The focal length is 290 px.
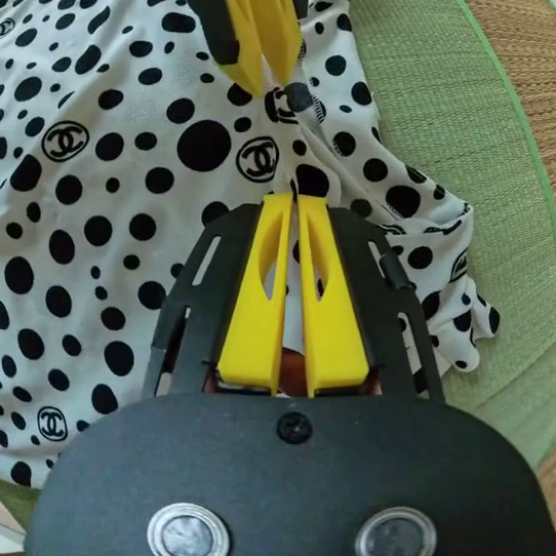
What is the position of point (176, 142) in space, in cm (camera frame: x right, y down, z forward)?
(-7.4, -9.3, 18.2)

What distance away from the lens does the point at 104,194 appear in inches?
6.98

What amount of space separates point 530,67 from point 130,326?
506mm

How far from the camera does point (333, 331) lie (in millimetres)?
73

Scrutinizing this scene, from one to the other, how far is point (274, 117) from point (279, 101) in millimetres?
14

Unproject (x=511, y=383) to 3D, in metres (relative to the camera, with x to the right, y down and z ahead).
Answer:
(0.232, 0.124, 0.232)

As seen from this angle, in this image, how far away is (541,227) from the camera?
0.220 m

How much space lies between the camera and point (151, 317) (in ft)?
0.632

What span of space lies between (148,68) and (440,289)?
0.938 ft

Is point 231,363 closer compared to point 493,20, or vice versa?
point 231,363

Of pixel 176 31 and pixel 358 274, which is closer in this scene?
pixel 358 274

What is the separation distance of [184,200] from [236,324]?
0.140 metres

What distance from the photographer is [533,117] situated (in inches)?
8.22

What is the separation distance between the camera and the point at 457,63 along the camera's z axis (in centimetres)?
19.7

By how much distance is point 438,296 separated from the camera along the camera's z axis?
7.71 inches

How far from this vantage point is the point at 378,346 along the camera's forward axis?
0.228ft

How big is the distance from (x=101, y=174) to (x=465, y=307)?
0.286m

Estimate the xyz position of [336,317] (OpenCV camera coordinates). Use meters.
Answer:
(0.015, 0.011, 0.076)

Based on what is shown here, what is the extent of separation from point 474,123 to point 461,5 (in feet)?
0.560

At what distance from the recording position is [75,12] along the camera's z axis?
0.523 feet
